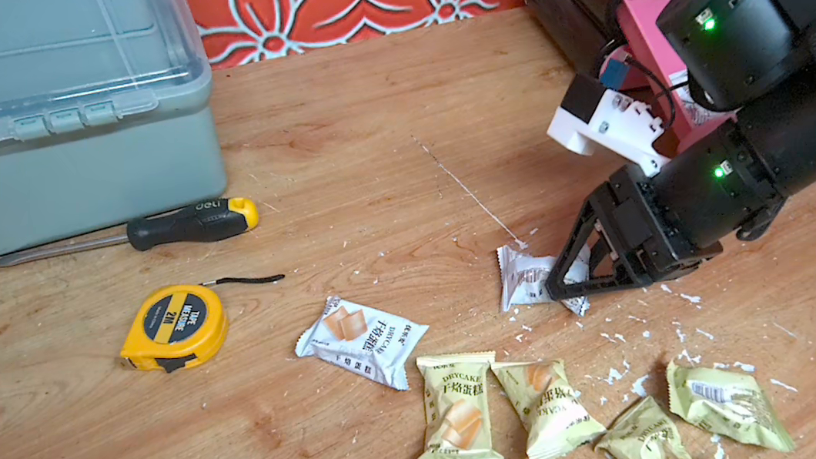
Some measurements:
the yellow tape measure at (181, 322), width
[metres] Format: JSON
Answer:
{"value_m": 0.063}
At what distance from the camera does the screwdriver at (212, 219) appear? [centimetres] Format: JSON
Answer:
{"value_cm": 41.0}
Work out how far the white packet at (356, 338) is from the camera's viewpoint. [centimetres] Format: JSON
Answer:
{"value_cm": 35.6}
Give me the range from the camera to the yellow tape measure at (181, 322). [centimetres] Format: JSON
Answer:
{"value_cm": 35.5}
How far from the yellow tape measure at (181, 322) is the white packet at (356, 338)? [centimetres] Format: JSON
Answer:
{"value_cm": 12.0}
